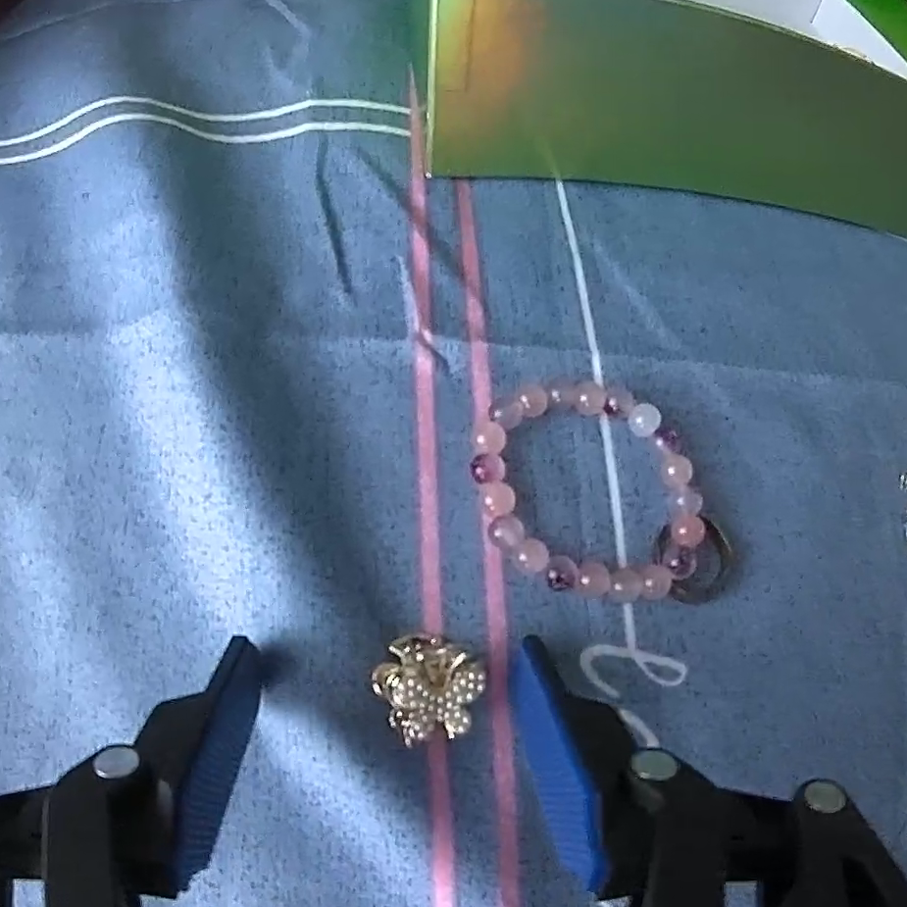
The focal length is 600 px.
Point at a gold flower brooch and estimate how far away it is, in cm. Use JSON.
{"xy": [430, 689], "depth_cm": 12.1}
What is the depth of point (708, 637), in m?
0.124
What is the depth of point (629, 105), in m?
0.133
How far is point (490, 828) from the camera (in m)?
0.113
